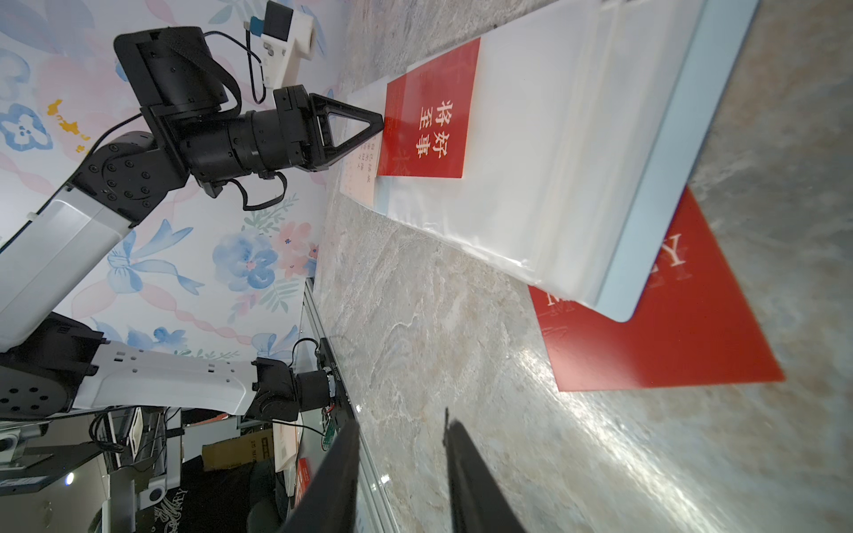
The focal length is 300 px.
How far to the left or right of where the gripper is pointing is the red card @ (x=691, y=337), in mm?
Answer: Right: 125 mm.
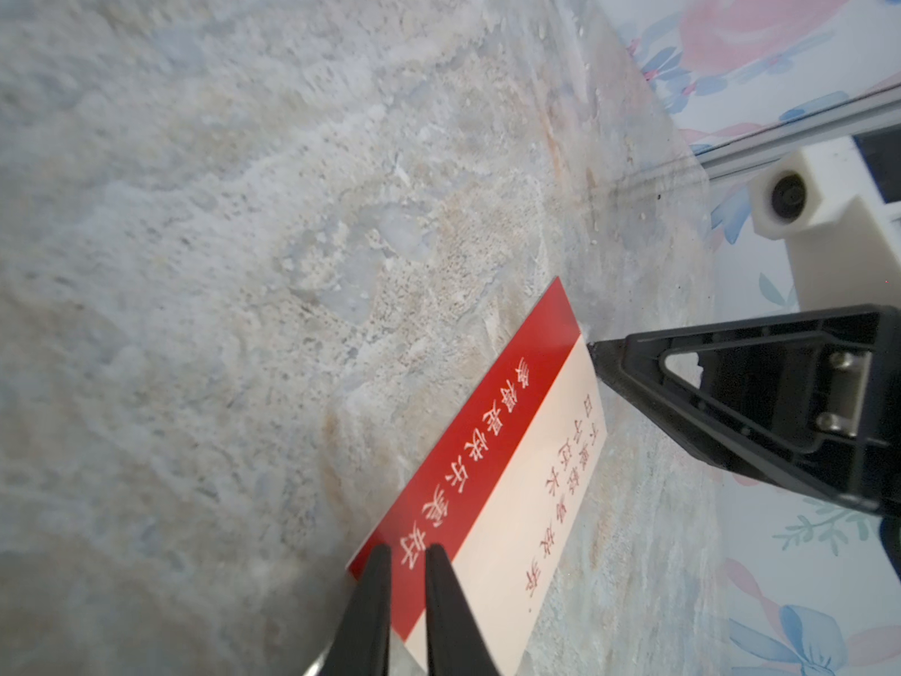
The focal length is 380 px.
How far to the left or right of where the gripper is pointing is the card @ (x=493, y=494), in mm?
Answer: Right: 31 mm.
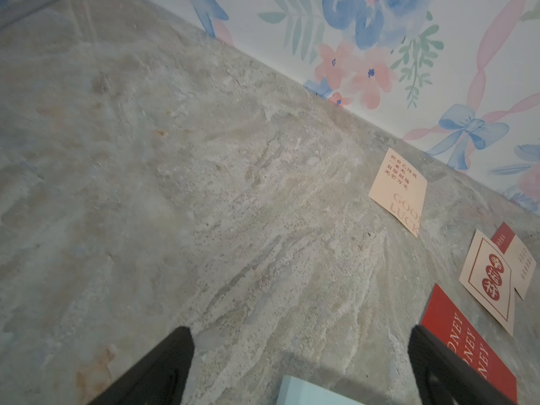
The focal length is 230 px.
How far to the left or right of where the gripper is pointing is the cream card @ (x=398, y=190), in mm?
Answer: Right: 153 mm.
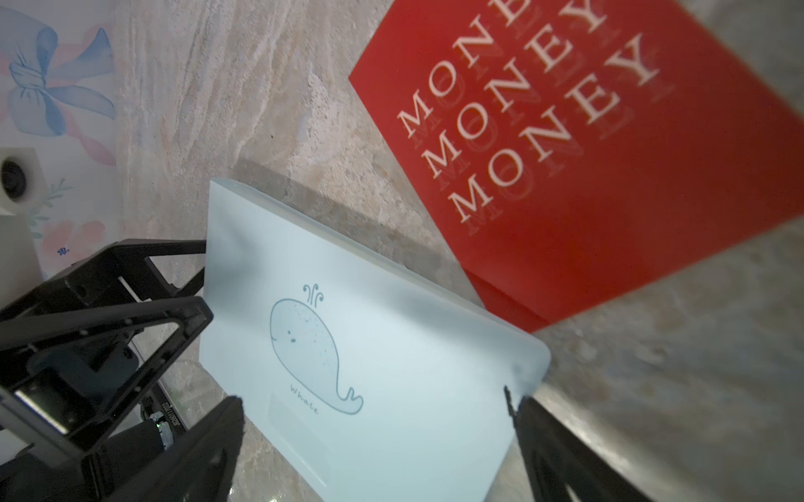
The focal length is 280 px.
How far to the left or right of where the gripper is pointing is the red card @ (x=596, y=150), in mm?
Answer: Right: 69 mm.
